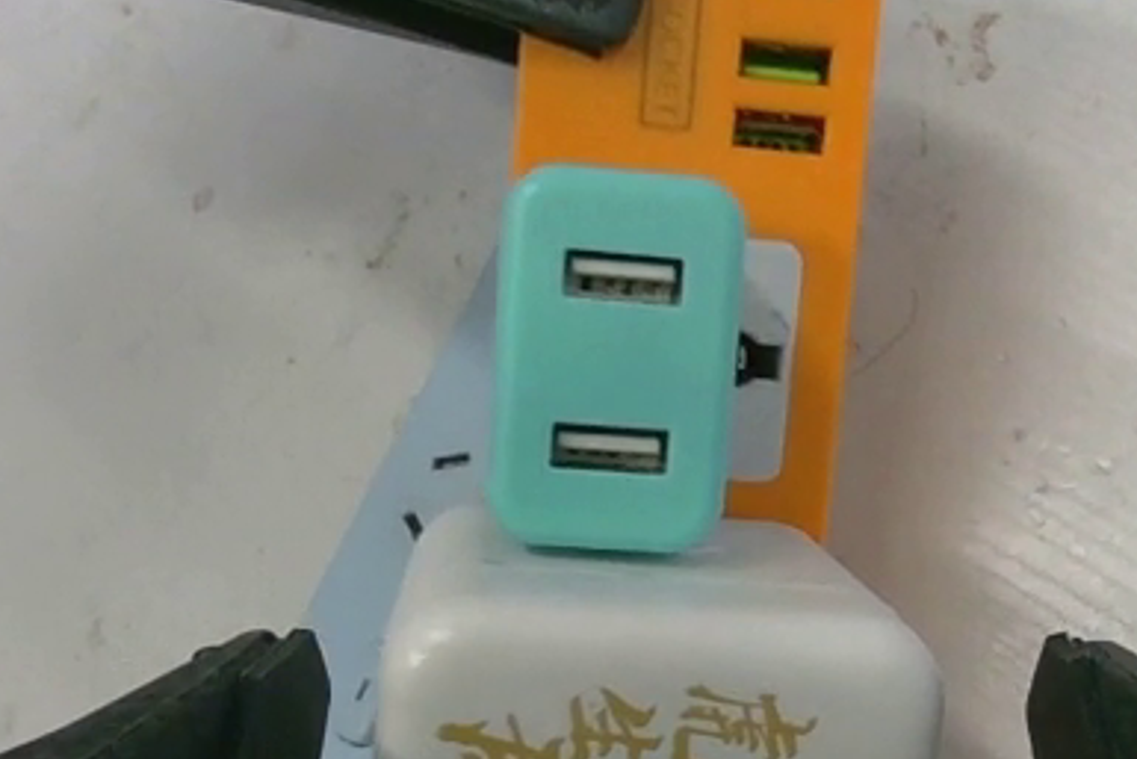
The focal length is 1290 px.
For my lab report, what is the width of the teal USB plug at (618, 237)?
approximately 1.0in
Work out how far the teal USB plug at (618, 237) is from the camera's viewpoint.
approximately 5.4in
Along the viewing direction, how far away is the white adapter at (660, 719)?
approximately 4.8in
